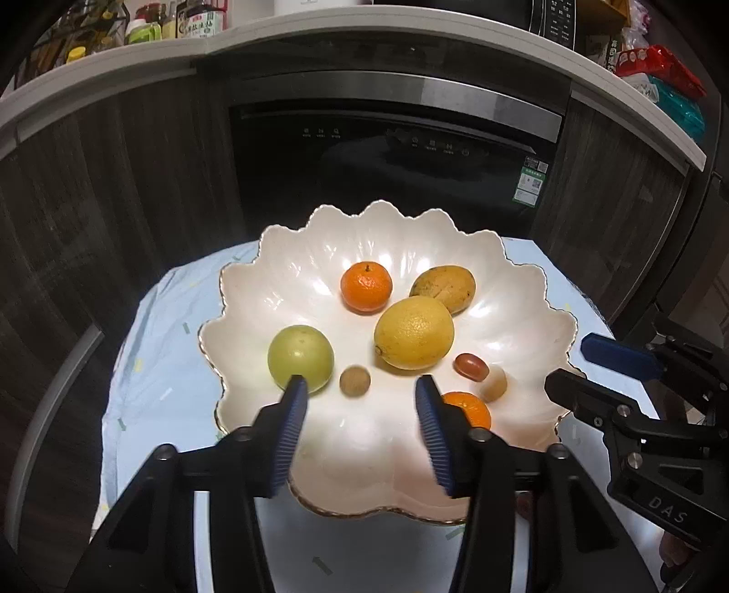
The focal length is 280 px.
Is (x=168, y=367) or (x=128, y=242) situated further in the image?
(x=128, y=242)

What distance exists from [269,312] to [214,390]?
0.080 meters

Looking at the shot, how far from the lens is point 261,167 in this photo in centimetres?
48.3

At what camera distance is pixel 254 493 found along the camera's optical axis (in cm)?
6.0

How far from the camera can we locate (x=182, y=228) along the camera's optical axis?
45.4 cm

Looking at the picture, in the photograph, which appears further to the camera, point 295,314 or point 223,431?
point 295,314

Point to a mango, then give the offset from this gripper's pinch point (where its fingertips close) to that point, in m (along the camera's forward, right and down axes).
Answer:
(443,288), offset (0.112, 0.074, -0.054)

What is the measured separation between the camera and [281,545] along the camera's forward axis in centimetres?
12.6

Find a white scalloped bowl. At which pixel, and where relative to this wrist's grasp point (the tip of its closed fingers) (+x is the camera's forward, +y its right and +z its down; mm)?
(318, 255), offset (134, -41, -88)

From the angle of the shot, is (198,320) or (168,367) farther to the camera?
(198,320)

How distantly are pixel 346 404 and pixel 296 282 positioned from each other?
0.118 metres

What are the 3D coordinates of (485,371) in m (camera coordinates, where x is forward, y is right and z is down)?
(0.208, 0.100, 0.050)

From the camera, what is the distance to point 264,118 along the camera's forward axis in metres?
0.405

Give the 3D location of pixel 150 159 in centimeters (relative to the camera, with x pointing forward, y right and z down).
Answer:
(31.5, -35.3, -25.1)

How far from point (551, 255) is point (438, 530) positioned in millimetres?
505

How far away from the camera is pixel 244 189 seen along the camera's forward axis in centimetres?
52.8

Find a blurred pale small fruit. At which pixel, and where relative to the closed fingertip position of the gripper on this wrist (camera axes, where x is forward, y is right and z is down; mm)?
(494, 384), offset (59, 100, 22)

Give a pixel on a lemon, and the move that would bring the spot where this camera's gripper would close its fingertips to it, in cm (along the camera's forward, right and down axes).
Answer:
(413, 331), offset (5.8, 3.6, -2.0)

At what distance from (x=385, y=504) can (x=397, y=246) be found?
24.2 centimetres

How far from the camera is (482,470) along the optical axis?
0.061 metres

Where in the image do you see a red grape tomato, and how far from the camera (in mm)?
[470, 366], 211 mm

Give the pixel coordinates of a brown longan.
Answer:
(354, 381)

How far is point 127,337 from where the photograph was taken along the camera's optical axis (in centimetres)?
21.5
